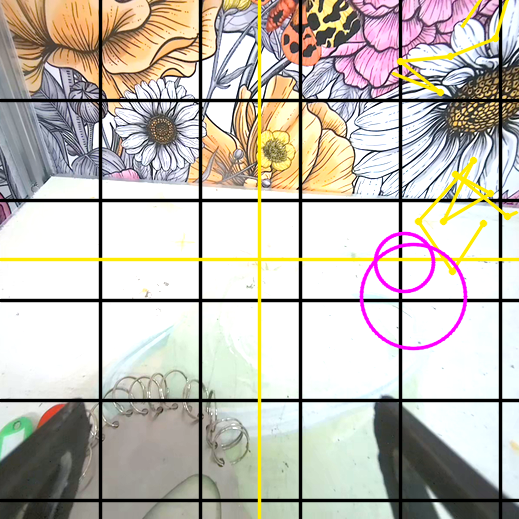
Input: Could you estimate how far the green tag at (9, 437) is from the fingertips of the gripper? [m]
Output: 0.169 m.
